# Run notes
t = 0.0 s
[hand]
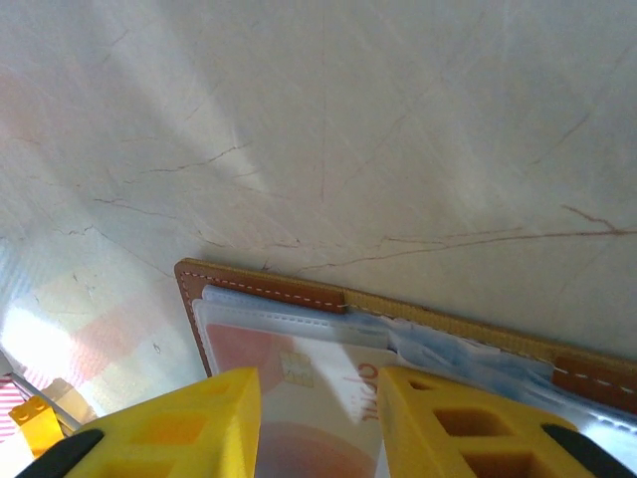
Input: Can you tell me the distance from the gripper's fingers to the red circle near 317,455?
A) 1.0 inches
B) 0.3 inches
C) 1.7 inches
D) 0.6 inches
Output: C
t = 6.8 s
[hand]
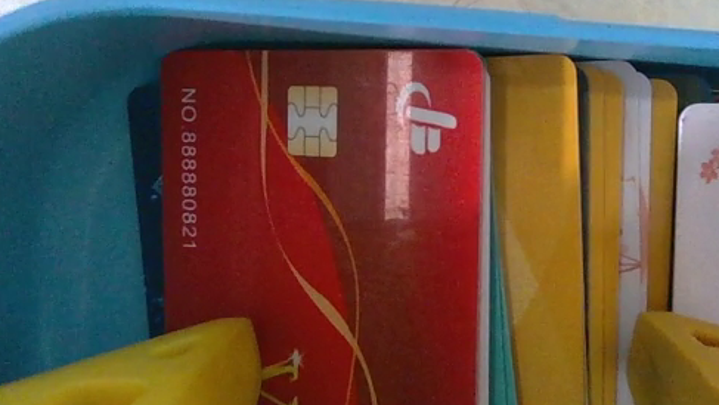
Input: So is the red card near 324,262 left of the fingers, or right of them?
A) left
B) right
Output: A
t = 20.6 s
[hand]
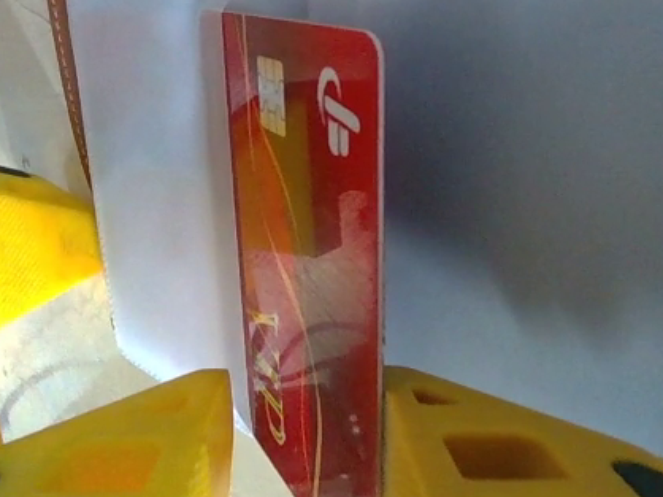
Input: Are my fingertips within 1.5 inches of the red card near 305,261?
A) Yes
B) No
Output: A
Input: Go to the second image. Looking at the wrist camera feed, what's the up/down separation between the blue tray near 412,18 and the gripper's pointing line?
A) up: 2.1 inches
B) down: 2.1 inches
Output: A
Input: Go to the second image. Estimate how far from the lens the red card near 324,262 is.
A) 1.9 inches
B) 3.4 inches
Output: B
